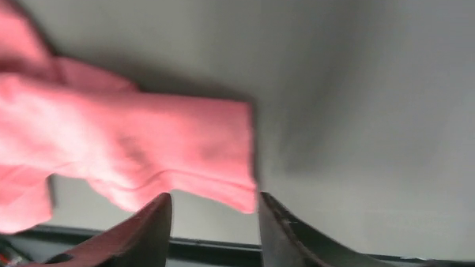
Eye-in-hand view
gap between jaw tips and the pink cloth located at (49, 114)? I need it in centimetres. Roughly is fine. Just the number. 8
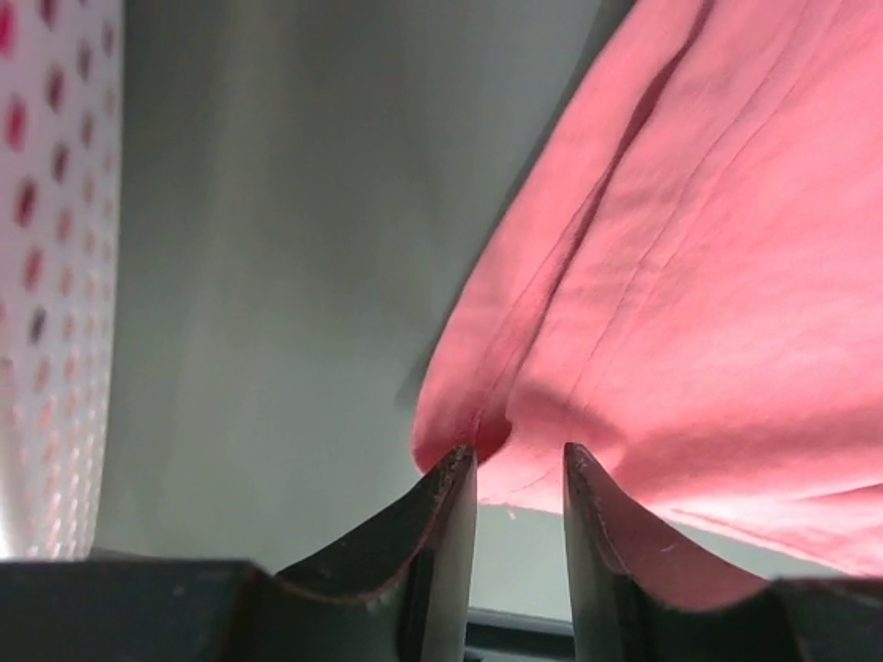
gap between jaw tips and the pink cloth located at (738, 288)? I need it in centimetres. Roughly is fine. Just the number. 7
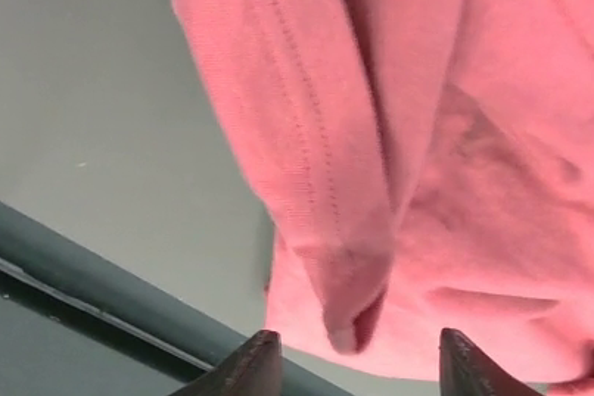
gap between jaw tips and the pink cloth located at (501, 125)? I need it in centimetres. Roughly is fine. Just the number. 8
